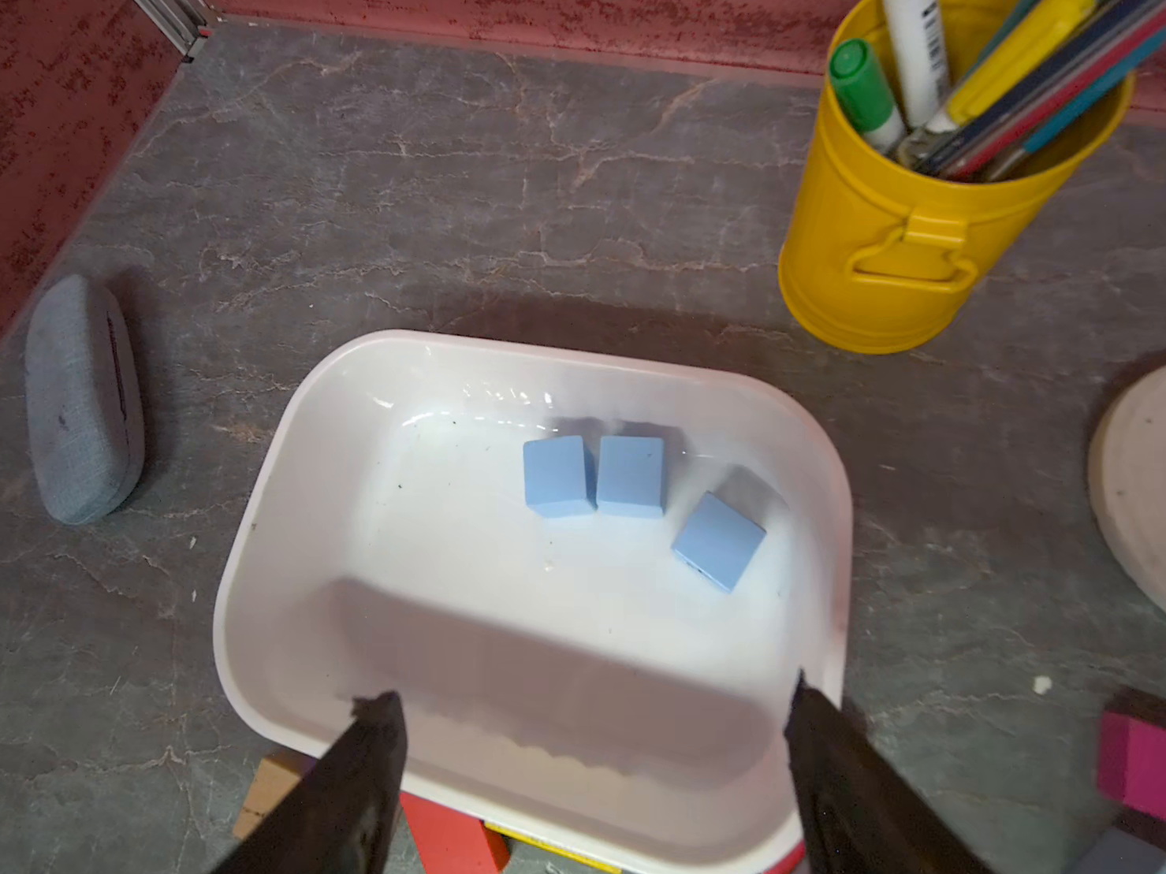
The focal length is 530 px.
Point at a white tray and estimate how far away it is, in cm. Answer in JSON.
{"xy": [416, 617], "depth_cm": 26.8}
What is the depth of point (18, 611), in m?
0.315
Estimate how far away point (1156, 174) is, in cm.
27.2
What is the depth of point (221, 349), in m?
0.349
